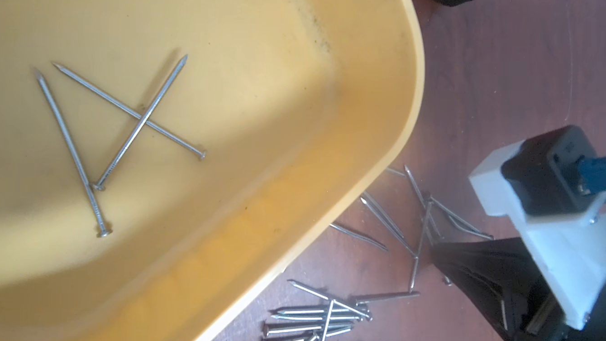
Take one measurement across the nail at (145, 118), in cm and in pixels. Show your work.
Actual size ≈ 7.6 cm
Endpoints: (97, 189), (187, 58)
Size in pixels = √((187 − 97)² + (189 − 58)²) = 159 px
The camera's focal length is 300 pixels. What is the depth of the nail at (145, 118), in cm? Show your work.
Distance from the camera = focal length × actual size / size in pixels = 300 × 7.6 / 159 = 14.3 cm
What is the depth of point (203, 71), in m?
0.165
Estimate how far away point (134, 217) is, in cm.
15.6
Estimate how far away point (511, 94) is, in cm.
29.1
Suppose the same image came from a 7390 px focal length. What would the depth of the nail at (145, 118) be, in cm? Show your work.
Distance from the camera = focal length × actual size / size in pixels = 7390 × 7.6 / 159 = 353.2 cm
